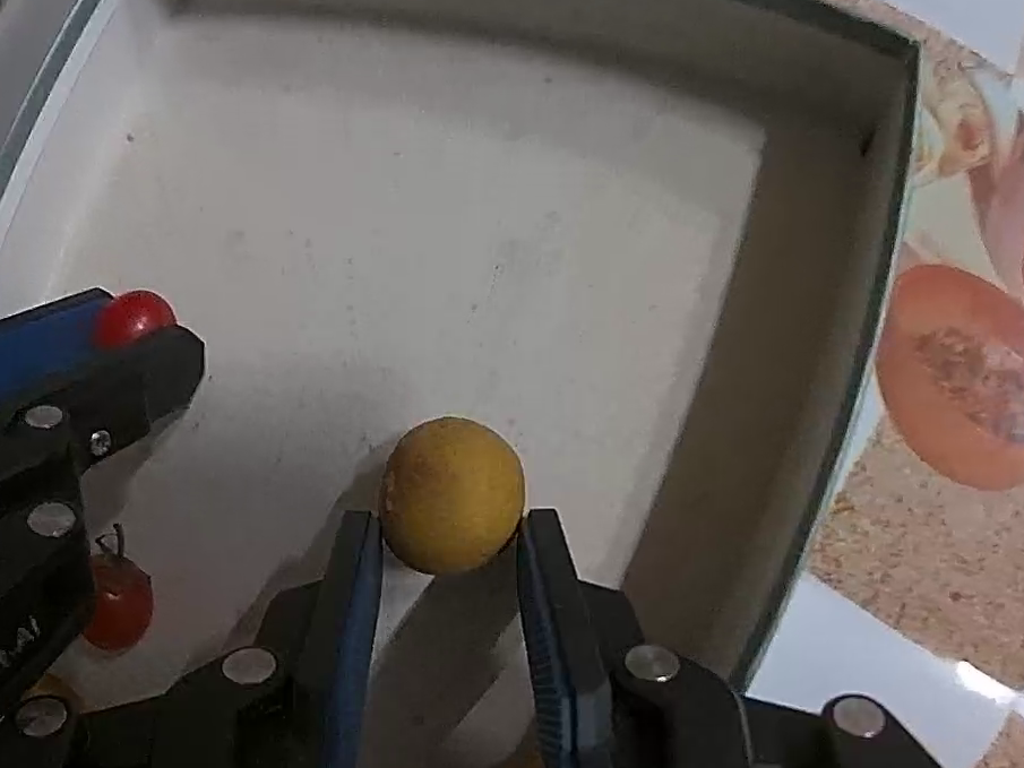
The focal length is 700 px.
To guard the red tomato at [131, 315] against a sideways collision with the tan round fruit at [452, 493], on which side of the red tomato at [131, 315] should a bumper go, right or left?
Answer:
Right.
If this image were mirrored top-to-bottom, would the tan round fruit at [452, 493] then be to the right or left of the red tomato at [131, 315]?
Answer:
Right.
If you crop this photo from the bottom edge upward, is the tan round fruit at [452, 493] the last of the two to be cut away, compared with the red tomato at [131, 315]?
Answer:
No.
